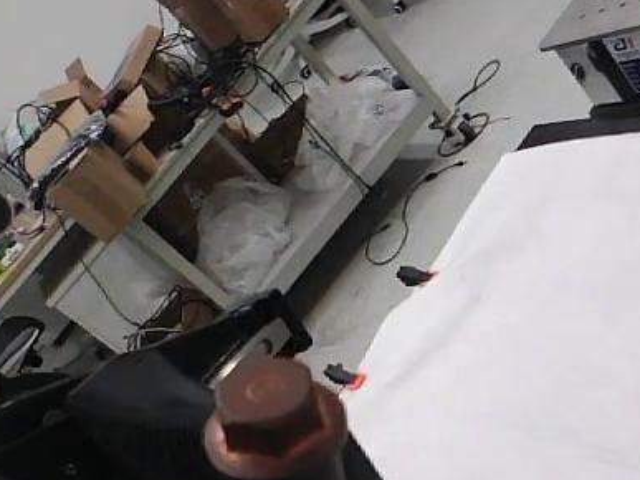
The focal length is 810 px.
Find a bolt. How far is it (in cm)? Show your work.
Location: (267, 399)
Endpoints: (221, 420), (316, 397)
Span in pixels = √((316 − 221)² + (420 − 397)²) = 98 px
Physical span ≈ 1.4 cm
Depth = focal length × physical span / span in pixels = 810 × 1.4 / 98 = 11.6 cm
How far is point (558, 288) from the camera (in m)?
0.640
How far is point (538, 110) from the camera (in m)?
2.412
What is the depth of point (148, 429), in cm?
14.0
